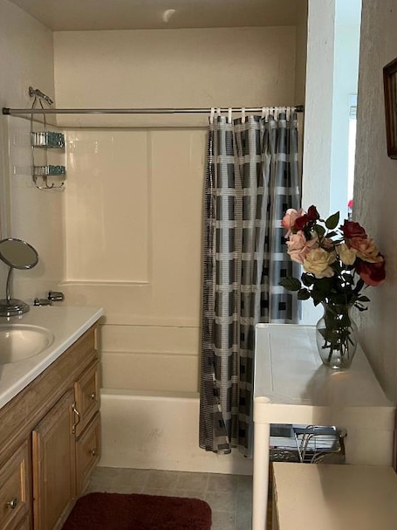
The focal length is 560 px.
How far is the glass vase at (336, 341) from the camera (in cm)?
178.7
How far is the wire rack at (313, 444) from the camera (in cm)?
201.8
